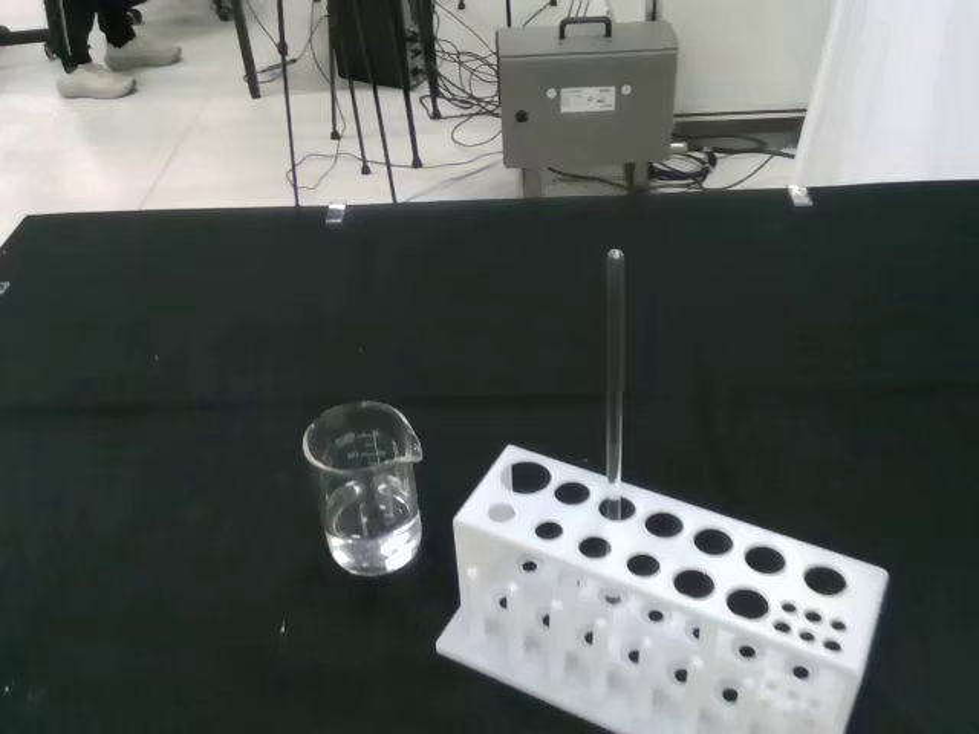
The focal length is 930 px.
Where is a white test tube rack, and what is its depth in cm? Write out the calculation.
Position in the image: (663, 606)
Edge pixels: (456, 553), (858, 687)
Span in pixels = √((858 − 456)² + (687 − 553)²) = 424 px
True span ≈ 22.9 cm
Depth = focal length × true span ÷ span in pixels = 930 × 22.9 ÷ 424 = 50.2 cm
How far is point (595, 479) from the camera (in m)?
0.56
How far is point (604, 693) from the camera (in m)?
0.54
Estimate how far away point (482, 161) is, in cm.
275.7
